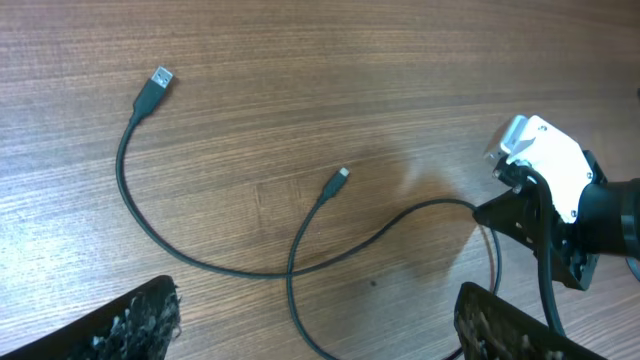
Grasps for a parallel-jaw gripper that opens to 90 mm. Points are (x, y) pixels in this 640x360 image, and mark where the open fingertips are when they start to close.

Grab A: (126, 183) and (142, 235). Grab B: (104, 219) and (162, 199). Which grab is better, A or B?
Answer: B

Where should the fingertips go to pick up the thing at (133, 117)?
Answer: [[120, 227], [156, 209]]

